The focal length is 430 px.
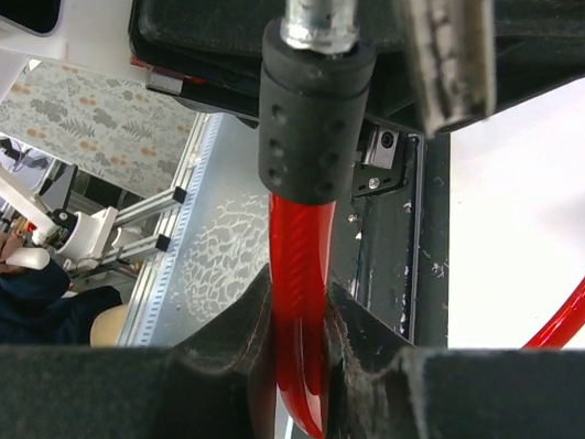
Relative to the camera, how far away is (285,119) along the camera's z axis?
6.9cm

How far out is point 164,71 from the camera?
11.2 centimetres

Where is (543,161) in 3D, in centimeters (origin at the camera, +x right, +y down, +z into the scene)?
(23.5, -5.4, 39.6)

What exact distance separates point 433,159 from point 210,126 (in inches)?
23.20

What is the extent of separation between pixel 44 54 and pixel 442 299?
38.5cm

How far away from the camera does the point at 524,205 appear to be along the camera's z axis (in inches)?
15.32

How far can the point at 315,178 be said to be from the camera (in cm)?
7.6

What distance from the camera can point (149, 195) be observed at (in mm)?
2275

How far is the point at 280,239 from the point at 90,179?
2449 mm

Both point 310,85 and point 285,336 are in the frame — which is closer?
point 310,85

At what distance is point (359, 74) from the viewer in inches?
2.55

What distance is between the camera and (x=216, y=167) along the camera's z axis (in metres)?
0.841

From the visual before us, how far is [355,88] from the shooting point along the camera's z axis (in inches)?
2.60

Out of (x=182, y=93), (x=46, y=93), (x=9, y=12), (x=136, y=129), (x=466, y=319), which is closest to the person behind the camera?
(x=9, y=12)

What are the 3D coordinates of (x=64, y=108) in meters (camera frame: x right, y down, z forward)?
(-1.113, -0.541, 2.111)

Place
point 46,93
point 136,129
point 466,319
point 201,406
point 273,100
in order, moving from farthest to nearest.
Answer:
point 136,129
point 46,93
point 466,319
point 273,100
point 201,406

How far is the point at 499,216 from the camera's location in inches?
15.78

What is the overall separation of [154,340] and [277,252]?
2.241 ft

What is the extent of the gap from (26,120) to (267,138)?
2.320m

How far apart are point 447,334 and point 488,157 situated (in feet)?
0.611

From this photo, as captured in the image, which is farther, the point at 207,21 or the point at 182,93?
the point at 182,93

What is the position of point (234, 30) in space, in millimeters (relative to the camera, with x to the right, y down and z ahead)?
(-14, -44, 100)

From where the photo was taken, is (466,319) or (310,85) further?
(466,319)
